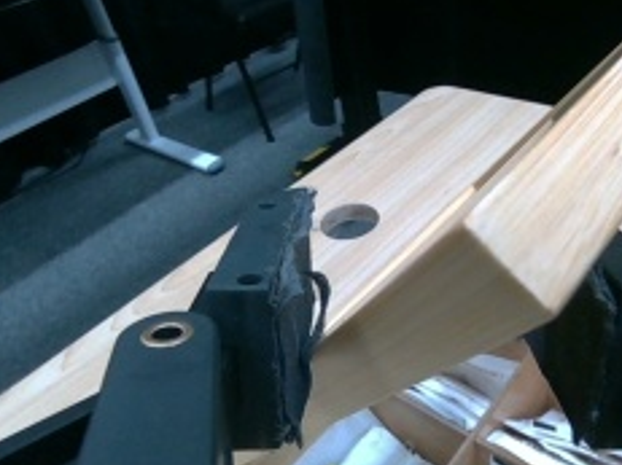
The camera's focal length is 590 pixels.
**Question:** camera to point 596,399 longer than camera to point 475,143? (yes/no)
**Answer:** no

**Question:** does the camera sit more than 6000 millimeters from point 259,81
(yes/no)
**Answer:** no

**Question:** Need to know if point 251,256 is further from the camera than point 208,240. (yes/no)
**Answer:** no

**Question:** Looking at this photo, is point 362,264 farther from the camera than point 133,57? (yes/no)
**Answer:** no

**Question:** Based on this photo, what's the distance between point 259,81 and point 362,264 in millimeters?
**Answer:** 2121 millimeters

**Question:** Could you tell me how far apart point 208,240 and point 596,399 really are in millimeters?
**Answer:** 1628 millimeters

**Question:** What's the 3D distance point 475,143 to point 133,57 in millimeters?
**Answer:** 1993 millimeters

